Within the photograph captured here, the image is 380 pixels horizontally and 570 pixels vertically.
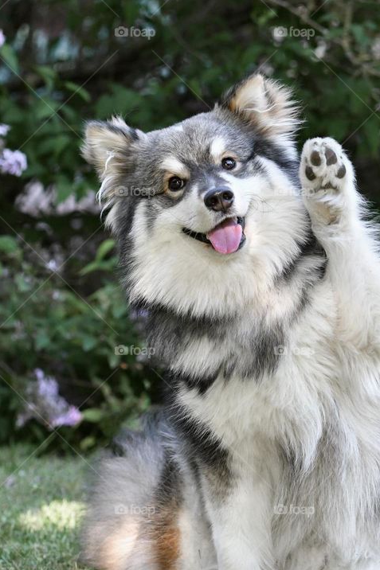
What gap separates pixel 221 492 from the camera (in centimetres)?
323

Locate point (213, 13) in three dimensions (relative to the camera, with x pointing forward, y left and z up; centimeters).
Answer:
(621, -14, 160)

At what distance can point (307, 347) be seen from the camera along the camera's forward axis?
3151 millimetres

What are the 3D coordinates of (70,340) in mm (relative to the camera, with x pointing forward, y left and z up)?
(5674, 642, -298)

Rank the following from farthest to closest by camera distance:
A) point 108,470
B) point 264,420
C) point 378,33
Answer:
point 378,33 → point 108,470 → point 264,420

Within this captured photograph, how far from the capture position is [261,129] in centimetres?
351

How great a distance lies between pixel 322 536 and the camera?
10.8 ft

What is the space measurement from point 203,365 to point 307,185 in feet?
2.14

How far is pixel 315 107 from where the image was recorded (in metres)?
5.73

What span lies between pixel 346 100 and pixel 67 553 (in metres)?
2.90

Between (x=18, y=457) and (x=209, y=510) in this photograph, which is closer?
(x=209, y=510)

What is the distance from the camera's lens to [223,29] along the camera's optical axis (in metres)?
6.19

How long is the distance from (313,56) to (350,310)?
268cm

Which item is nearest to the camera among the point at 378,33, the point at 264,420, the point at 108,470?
the point at 264,420

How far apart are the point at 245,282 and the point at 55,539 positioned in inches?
57.1

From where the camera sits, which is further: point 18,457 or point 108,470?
point 18,457

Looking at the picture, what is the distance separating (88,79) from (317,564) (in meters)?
3.97

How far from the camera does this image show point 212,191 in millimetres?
3158

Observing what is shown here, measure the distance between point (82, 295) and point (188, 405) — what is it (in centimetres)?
324

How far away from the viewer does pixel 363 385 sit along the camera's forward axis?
3.20 meters

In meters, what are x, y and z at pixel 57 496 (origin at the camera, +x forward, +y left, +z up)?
(4.81, 0.60, -0.97)

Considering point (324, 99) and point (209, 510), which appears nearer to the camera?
point (209, 510)

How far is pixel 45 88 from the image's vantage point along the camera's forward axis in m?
6.13
